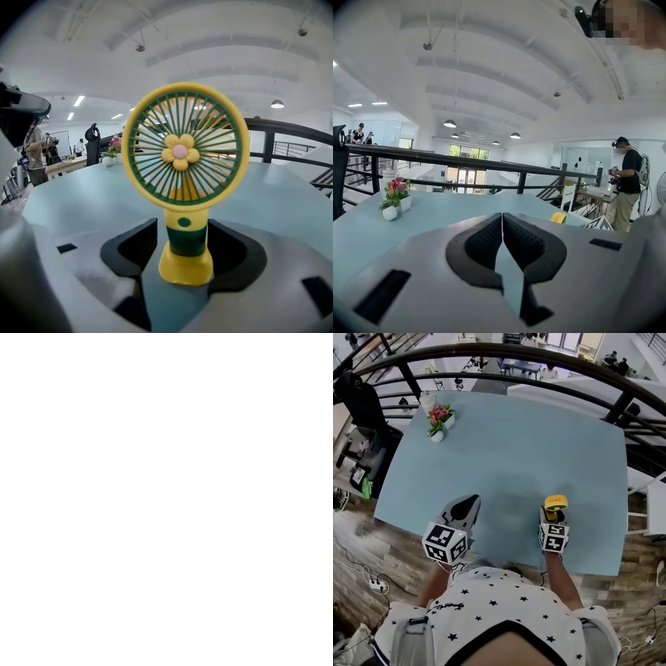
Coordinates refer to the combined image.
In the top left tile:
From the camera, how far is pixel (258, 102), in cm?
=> 346.3 cm
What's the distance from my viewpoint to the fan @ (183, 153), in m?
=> 0.058 m
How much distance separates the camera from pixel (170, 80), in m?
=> 3.524 m
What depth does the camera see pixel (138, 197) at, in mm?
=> 234 mm
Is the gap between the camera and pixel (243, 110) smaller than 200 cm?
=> no
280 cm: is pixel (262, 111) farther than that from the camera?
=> yes
